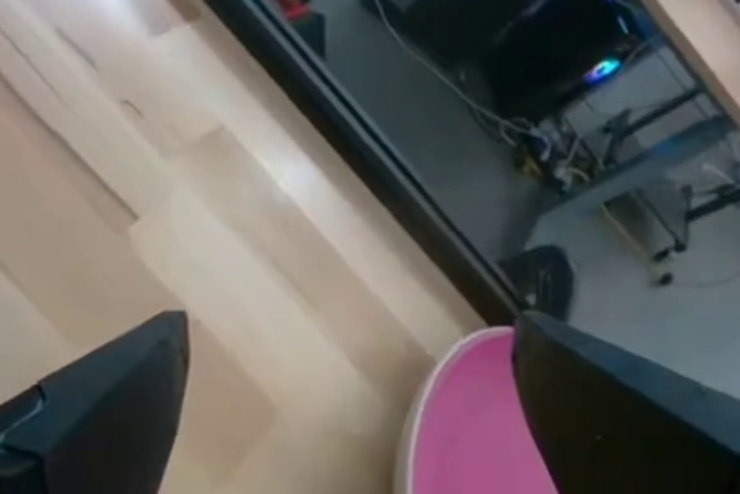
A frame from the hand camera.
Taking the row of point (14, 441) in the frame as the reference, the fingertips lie above it.
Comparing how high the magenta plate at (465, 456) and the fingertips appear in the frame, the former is lower.
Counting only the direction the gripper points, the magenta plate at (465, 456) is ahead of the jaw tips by 12.4cm.
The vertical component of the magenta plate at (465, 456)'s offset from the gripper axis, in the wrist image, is 13.8cm down.
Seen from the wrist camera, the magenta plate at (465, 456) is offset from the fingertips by 6.0cm to the right.
